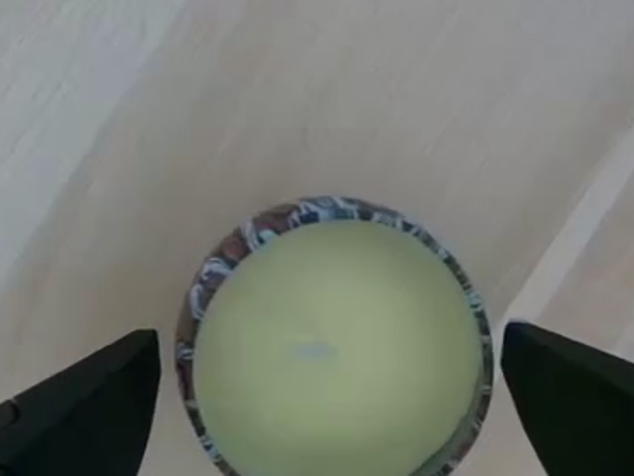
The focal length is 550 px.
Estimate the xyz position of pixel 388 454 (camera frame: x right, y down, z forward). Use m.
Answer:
(0.013, 0.039, 0.099)

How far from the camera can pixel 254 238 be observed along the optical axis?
0.091 m

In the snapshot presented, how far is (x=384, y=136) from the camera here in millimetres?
132

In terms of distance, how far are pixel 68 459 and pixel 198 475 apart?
6.8 centimetres

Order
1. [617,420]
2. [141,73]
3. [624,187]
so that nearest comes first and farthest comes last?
[617,420] → [141,73] → [624,187]

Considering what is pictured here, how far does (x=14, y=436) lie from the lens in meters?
0.062

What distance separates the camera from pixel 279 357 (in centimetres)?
9.4

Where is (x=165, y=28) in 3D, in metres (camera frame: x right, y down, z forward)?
(-0.034, -0.047, 0.121)

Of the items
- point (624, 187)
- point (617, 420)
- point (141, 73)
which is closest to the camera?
point (617, 420)

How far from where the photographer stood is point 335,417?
3.81 inches

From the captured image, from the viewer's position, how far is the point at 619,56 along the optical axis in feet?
0.459

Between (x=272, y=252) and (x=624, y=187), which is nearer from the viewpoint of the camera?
(x=272, y=252)

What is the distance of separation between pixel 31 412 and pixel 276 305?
0.133ft

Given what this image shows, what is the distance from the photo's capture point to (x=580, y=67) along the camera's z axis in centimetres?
13.8

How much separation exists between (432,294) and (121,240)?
70 mm

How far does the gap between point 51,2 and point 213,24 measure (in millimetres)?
35

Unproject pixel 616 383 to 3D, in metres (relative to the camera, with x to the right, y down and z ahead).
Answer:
(0.042, 0.020, 0.079)

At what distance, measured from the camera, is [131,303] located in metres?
0.124

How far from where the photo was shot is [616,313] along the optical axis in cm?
31.2

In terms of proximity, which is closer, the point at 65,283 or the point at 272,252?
the point at 272,252

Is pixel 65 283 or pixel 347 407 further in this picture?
pixel 65 283

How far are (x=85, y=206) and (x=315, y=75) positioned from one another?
0.060 meters

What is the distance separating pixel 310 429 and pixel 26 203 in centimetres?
8.0
